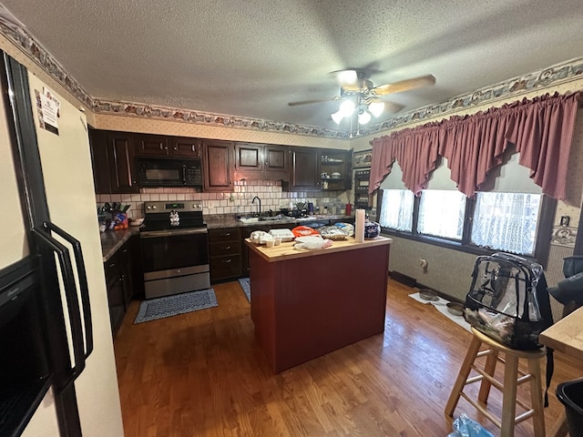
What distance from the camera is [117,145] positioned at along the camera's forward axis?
9.82 ft

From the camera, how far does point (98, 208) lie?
10.1 feet

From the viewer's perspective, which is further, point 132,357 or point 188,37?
point 132,357

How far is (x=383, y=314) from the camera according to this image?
2279 millimetres

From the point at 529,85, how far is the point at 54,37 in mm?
3914

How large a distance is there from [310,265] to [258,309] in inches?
26.3

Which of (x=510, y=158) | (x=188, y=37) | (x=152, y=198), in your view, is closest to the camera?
(x=188, y=37)

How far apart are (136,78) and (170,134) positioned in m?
0.97

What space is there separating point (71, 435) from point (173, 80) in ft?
8.74

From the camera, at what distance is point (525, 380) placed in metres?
1.24

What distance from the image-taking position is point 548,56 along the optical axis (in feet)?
6.21

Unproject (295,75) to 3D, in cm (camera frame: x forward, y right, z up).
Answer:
(222, 4, 135)

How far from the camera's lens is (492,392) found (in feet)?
5.39

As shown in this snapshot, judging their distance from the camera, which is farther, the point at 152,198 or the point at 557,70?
the point at 152,198

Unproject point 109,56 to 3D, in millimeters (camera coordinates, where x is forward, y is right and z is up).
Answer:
(1916, -1474, 1312)

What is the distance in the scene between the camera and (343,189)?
461 cm

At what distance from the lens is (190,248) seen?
3.13 meters

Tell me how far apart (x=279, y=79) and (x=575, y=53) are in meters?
2.39

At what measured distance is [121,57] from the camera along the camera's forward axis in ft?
6.34

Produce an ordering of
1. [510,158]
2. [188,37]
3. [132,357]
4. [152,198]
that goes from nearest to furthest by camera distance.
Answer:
[188,37]
[132,357]
[510,158]
[152,198]

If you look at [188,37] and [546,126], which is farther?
[546,126]

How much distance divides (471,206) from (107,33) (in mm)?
3711

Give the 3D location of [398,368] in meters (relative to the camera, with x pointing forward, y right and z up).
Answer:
(1.88, 0.85, -1.19)
